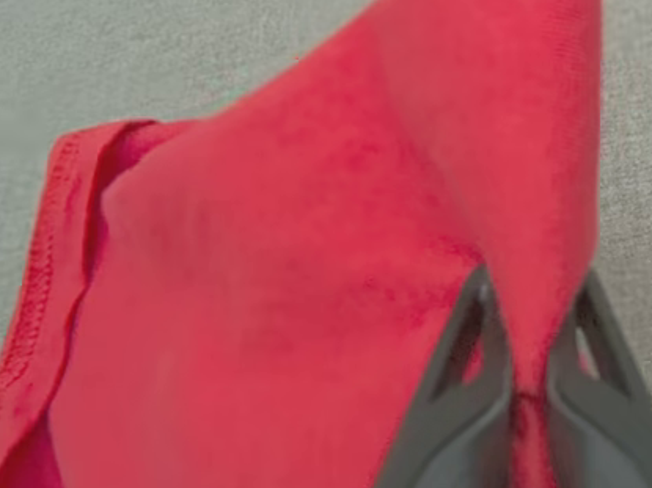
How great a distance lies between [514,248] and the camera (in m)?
0.093

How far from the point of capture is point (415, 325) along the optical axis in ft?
0.404

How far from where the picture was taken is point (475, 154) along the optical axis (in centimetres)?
9.9

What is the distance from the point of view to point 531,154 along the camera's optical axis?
93mm

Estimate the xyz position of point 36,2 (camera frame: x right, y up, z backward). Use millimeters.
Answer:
(-139, 120, -415)

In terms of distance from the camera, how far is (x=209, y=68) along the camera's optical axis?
1.049 ft

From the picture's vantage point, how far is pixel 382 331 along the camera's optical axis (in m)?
0.127

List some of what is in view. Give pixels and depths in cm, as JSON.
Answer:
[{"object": "folded red garment", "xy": [250, 319], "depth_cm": 15.0}]

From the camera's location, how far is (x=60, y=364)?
0.226 m

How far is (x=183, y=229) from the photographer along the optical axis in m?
0.166

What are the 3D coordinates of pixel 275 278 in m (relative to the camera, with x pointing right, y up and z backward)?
(-0.008, -0.006, -0.143)

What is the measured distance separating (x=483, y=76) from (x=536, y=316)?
32mm
